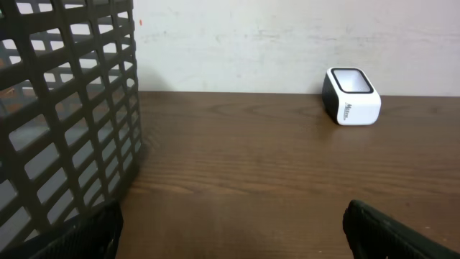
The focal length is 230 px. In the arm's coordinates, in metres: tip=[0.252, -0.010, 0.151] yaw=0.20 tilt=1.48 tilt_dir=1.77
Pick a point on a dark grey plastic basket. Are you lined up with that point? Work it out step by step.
Dark grey plastic basket: pixel (70, 119)
Going straight down, the gripper lands: below the image
Gap right in the image ≈ -0.127 m
Gap up in the image ≈ 0.096 m
Image right, in the arm's axes = (cos(yaw), sin(yaw)) = (cos(0.20), sin(0.20)) = (0.980, 0.199)
Image up, in the arm's axes = (-sin(yaw), cos(yaw)) = (-0.199, 0.980)
Move = gap right × image right + gap up × image up = -0.127 × (0.980, 0.199) + 0.096 × (-0.199, 0.980) = (-0.144, 0.069) m
Goal = tip + move = (0.252, -0.010) + (-0.144, 0.069) = (0.108, 0.059) m
Distance to move = √((-0.144)² + 0.069²) = 0.160 m
Lined up (within 0.02 m)? 0.160 ≥ 0.02, so no
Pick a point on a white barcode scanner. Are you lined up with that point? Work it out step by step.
White barcode scanner: pixel (352, 103)
Going straight down, the gripper lands: below the image
Gap right in the image ≈ 0.241 m
Gap up in the image ≈ 0.355 m
Image right, in the arm's axes = (cos(yaw), sin(yaw)) = (cos(0.20), sin(0.20)) = (0.980, 0.199)
Image up, in the arm's axes = (-sin(yaw), cos(yaw)) = (-0.199, 0.980)
Move = gap right × image right + gap up × image up = 0.241 × (0.980, 0.199) + 0.355 × (-0.199, 0.980) = (0.166, 0.396) m
Goal = tip + move = (0.252, -0.010) + (0.166, 0.396) = (0.418, 0.386) m
Distance to move = √(0.166² + 0.396²) = 0.429 m
Lined up (within 0.02 m)? 0.429 ≥ 0.02, so no
